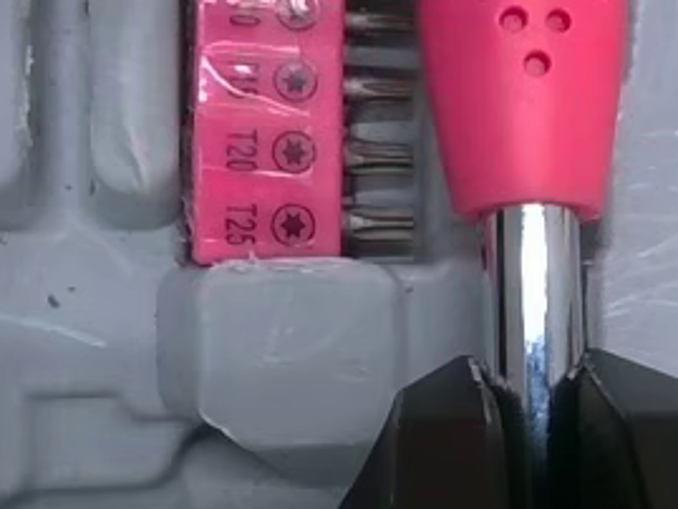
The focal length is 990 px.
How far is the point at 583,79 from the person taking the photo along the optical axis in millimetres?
95

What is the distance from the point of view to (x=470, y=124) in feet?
0.32

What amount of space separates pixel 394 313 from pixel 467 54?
1.13 inches

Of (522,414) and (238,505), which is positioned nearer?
(522,414)

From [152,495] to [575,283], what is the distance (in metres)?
0.06

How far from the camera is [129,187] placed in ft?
0.35

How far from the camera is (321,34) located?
0.357 ft

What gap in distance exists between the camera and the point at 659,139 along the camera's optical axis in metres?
0.11

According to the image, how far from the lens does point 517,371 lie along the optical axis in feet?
0.31

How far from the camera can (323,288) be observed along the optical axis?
0.11 meters

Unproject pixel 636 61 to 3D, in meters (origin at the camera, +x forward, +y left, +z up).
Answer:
(0.112, -0.034, 0.022)

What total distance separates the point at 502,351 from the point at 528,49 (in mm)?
30

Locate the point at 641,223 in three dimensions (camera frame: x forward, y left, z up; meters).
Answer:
(0.111, -0.035, 0.004)

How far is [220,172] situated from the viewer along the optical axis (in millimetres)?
107

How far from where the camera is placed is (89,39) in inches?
4.34

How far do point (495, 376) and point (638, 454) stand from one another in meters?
0.03

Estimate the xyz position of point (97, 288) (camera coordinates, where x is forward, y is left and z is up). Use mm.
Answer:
(111, 26, -4)
